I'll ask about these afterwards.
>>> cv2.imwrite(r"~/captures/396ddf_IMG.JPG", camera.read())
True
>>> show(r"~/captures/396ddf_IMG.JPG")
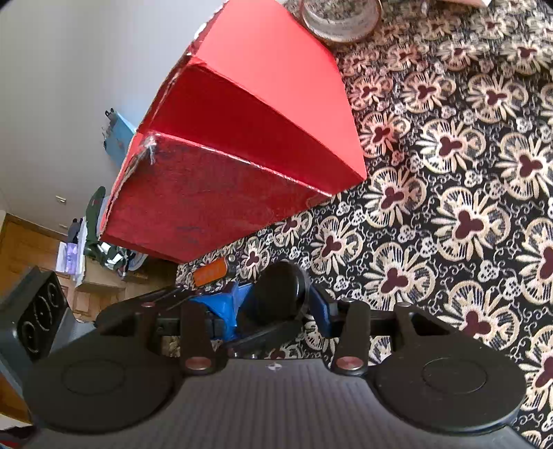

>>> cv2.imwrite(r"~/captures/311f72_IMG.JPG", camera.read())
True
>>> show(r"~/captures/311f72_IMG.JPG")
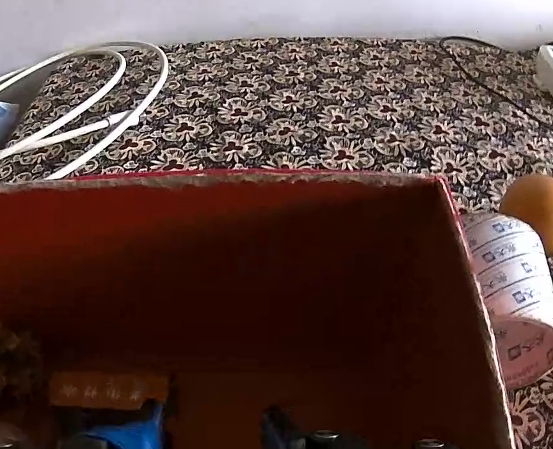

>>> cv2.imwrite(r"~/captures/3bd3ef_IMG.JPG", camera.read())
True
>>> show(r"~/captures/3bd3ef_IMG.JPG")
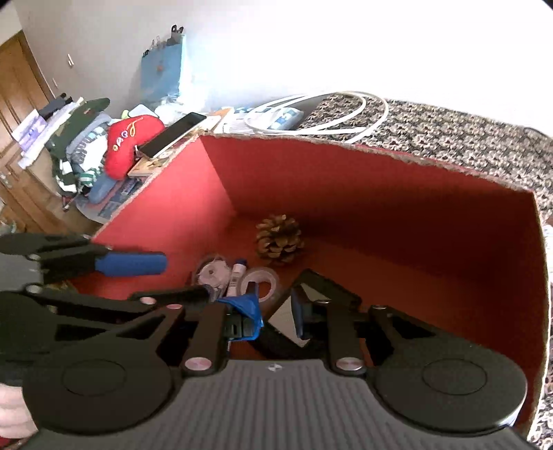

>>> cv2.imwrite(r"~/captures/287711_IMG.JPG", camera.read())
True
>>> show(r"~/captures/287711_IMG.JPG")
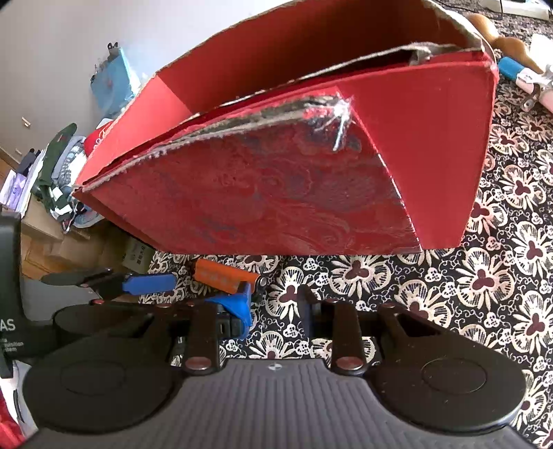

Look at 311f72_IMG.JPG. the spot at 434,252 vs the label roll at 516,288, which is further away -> The label roll at 516,288.
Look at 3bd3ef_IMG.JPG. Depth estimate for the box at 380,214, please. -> 7.5 in.
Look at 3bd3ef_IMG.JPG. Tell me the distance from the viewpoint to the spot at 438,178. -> 5.4 in.
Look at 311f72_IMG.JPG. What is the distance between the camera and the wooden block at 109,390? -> 8.8 in.
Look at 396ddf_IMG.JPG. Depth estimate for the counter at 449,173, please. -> 4.6 in.
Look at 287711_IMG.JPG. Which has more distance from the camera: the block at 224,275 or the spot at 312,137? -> The block at 224,275.
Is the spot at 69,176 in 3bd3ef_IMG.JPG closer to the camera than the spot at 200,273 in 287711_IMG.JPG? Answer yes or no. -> No.
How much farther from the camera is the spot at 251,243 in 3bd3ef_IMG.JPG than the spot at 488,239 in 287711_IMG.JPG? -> 6.4 in.
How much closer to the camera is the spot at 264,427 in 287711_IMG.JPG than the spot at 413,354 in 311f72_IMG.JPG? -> 5.5 in.
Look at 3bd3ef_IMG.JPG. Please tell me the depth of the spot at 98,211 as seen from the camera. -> 19.2 in.
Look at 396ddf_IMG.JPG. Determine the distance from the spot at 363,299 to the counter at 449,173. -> 3.4 in.
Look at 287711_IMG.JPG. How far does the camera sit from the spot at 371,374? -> 2.0 in.
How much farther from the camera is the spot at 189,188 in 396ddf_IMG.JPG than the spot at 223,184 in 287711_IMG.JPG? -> 1.9 in.
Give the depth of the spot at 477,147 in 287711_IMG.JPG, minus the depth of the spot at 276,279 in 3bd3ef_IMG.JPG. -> -6.8 in.
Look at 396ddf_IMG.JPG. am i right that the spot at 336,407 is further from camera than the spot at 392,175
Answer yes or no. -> No.
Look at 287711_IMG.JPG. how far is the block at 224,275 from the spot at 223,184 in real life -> 4.0 in.
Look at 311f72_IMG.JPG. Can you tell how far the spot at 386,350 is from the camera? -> 8.4 in.
